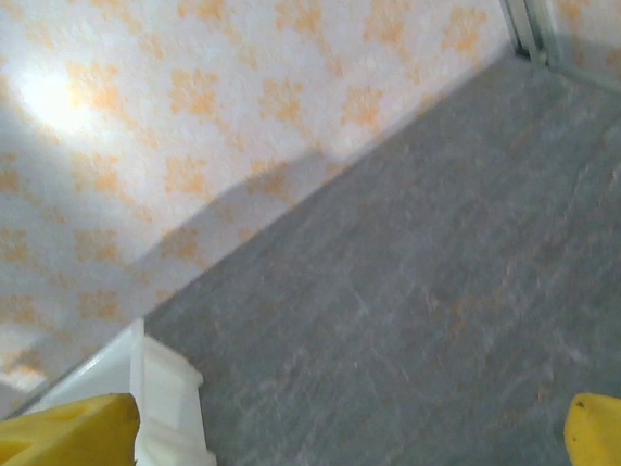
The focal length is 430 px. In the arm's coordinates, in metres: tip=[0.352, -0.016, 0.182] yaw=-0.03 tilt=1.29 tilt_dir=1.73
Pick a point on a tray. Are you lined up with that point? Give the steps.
Tray: pixel (164, 433)
Where the gripper would land, going straight down: below the image
Offset right in the image ≈ -0.226 m
Offset up in the image ≈ 0.080 m
Image right, in the arm's axes = (cos(yaw), sin(yaw)) = (cos(-0.03), sin(-0.03)) = (1.000, -0.030)
Image up, in the arm's axes = (-sin(yaw), cos(yaw)) = (0.030, 1.000)
Move = offset right × image right + offset up × image up = -0.226 × (1.000, -0.030) + 0.080 × (0.030, 1.000) = (-0.224, 0.087) m
New position = tip + move = (0.352, -0.016) + (-0.224, 0.087) = (0.128, 0.071) m
Length of the move = √((-0.224)² + 0.087²) = 0.240 m
Lined up (within 0.02 m)? 0.240 ≥ 0.02, so no
